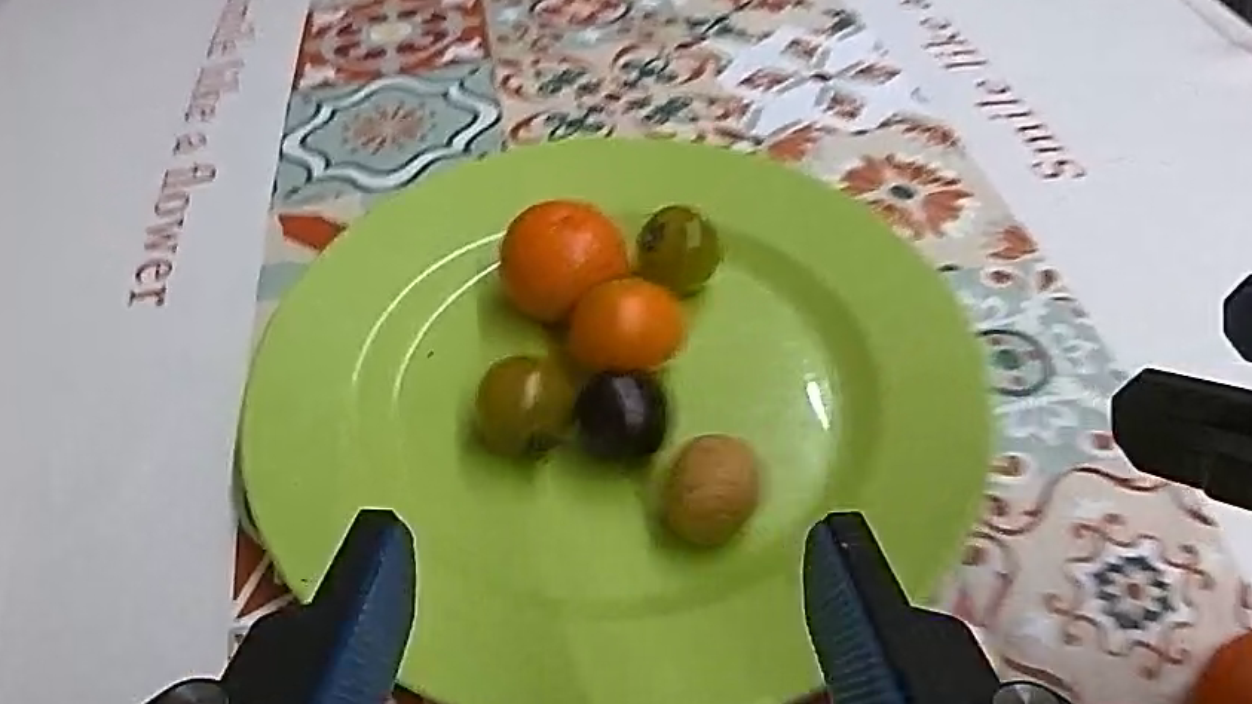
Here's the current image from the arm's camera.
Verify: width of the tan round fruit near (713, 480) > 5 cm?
No

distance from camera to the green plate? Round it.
The z-distance from the camera to the green plate is 22 cm.

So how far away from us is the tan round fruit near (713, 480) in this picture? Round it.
From the look of it, the tan round fruit near (713, 480) is 23 cm from the camera.

